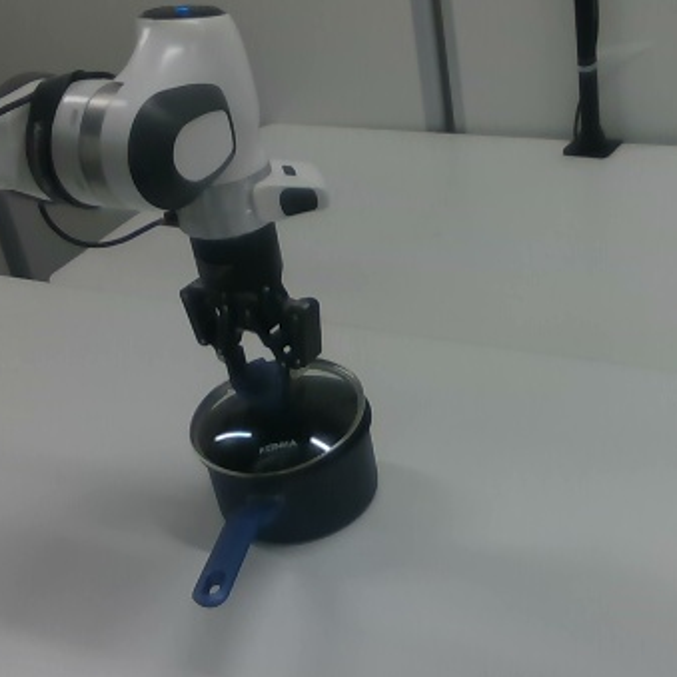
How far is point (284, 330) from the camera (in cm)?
109.4
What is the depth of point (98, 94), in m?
0.901
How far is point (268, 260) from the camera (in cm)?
104.8
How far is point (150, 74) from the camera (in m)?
0.903
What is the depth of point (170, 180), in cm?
89.9
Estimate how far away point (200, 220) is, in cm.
100.6
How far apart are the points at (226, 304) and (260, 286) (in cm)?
4.9
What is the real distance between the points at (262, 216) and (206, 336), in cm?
16.4
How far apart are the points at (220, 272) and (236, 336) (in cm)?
11.3
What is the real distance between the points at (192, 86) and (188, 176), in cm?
7.1
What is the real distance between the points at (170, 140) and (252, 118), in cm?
11.9
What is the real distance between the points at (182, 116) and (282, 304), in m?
0.219
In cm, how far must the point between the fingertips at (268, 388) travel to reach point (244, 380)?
3.0
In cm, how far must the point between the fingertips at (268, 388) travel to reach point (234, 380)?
3.3
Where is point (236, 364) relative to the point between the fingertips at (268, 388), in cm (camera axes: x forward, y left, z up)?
0.0, 3.0, 2.3
